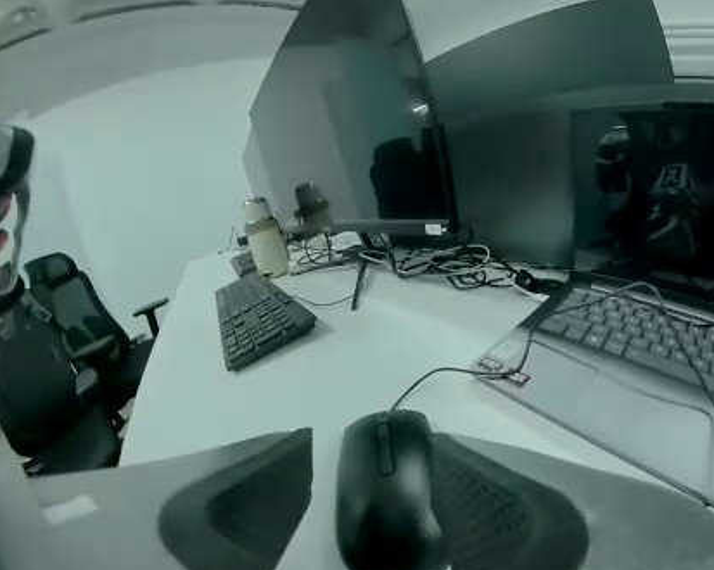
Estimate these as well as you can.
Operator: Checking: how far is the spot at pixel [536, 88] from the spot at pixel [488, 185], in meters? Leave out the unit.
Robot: 0.157
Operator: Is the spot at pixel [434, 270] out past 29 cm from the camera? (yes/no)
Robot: Yes.
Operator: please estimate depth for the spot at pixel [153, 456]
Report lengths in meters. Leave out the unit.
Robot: 0.182
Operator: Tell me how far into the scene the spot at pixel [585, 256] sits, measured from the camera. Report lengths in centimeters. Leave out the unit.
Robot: 26.4
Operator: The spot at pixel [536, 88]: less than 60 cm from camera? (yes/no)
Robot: Yes.
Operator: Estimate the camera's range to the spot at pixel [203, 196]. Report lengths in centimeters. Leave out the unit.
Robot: 215.4
